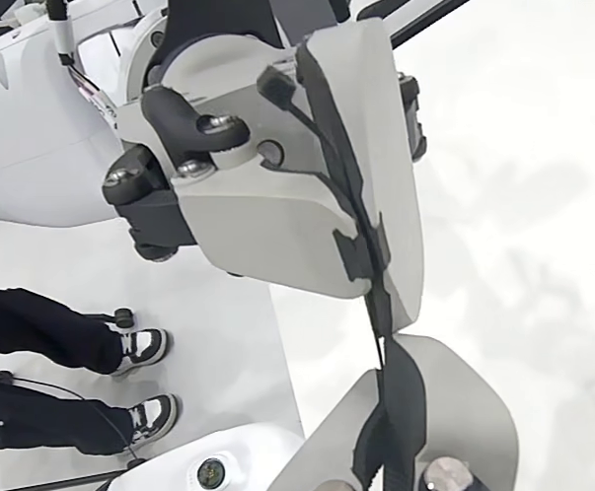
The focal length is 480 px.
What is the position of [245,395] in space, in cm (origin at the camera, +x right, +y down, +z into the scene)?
(-12.2, 33.4, 107.8)

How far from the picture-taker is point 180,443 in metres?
1.116

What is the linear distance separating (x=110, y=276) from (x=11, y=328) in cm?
43.3

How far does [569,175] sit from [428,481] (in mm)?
326

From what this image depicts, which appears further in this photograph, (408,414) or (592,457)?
(592,457)

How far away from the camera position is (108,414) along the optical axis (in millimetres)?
1075

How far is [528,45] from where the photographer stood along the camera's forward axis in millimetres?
393

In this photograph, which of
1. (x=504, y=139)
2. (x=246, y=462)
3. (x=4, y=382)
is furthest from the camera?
(x=4, y=382)

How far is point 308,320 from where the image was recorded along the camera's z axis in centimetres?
41.8

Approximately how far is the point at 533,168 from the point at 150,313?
116.1cm

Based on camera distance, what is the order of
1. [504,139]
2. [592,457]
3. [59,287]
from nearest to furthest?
[592,457] < [504,139] < [59,287]

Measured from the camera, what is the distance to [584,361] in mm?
278

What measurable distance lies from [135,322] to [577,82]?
1.230 meters

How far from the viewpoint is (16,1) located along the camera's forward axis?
2.352 feet

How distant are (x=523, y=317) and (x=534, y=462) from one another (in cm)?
10.0

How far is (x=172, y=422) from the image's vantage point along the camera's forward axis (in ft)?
3.702

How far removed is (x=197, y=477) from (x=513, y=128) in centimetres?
61.4

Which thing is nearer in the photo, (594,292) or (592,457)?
(592,457)

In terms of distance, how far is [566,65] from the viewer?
36.5 centimetres

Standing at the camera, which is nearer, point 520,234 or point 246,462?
point 520,234

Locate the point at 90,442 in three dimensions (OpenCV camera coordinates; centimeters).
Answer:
(-43.7, 41.2, 104.9)

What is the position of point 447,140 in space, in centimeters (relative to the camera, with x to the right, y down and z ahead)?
(12.4, -9.0, 40.3)

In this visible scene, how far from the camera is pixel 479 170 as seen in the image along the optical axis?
0.377 meters
